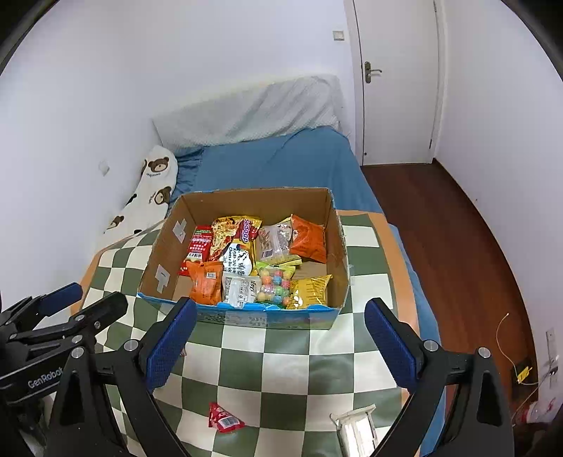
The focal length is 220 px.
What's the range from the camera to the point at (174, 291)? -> Around 0.529 m.
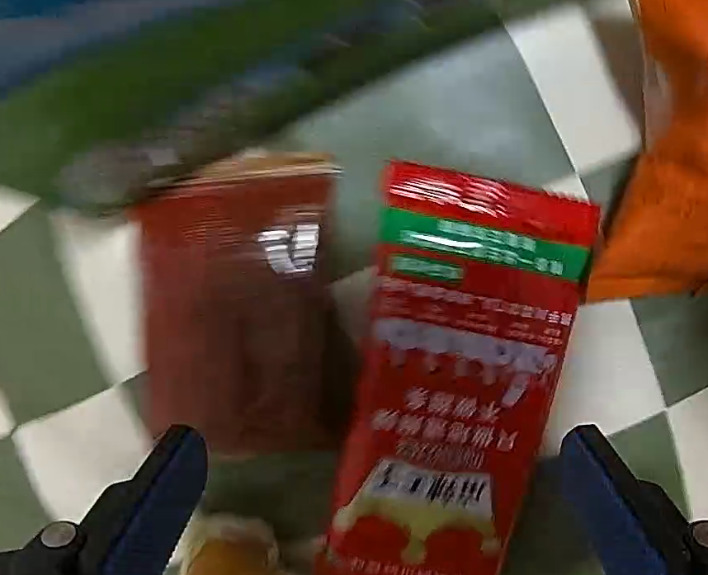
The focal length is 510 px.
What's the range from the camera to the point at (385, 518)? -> Around 0.172 m.
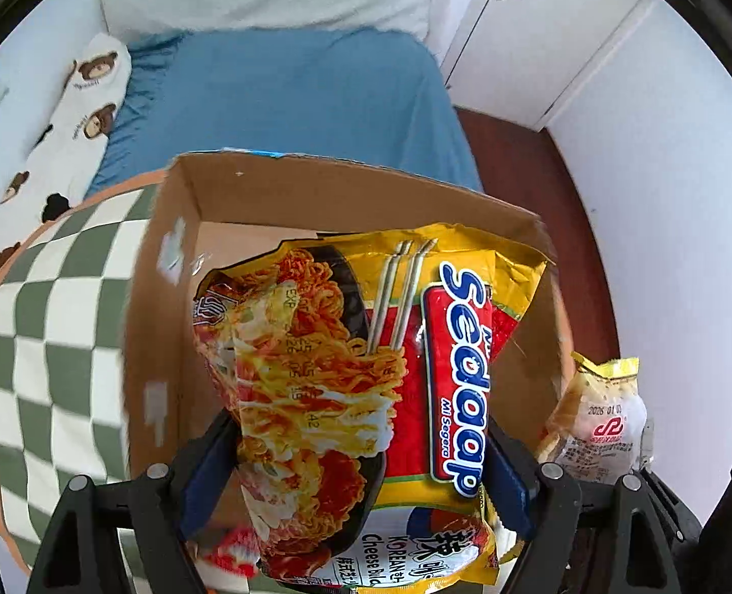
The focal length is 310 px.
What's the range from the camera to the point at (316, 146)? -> Around 0.952 m.
